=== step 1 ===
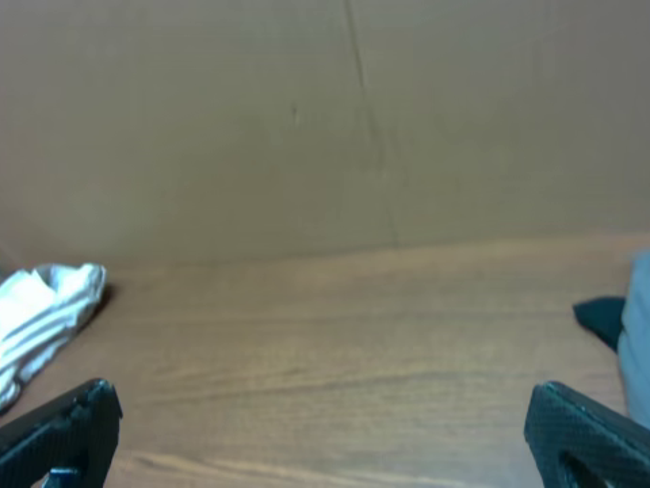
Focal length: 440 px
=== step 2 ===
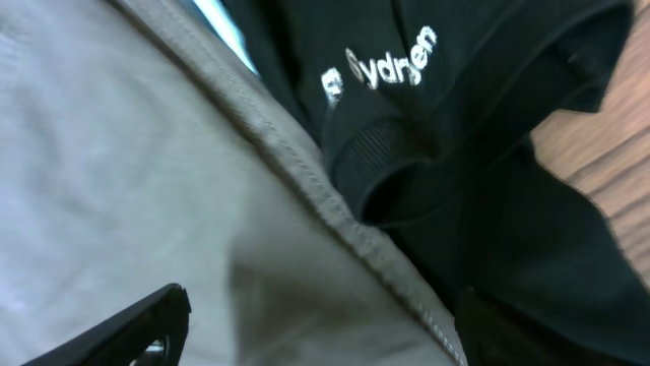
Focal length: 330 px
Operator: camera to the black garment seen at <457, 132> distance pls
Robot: Close to 10.8 centimetres.
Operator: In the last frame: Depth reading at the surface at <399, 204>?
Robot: Somewhere near 11.0 centimetres.
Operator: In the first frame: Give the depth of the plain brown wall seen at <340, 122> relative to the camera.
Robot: The plain brown wall seen at <340, 122> sits about 60.0 centimetres away.
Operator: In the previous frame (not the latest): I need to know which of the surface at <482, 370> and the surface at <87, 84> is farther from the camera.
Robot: Probably the surface at <87, 84>.
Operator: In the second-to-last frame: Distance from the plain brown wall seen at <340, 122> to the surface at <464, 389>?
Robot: About 37.0 centimetres, straight-line.
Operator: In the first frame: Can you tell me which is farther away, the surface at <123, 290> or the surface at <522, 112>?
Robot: The surface at <123, 290> is deeper.
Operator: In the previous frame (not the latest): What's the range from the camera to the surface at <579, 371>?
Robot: Depth: 43.0 centimetres.
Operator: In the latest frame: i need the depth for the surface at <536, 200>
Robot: 11.0 centimetres, roughly.
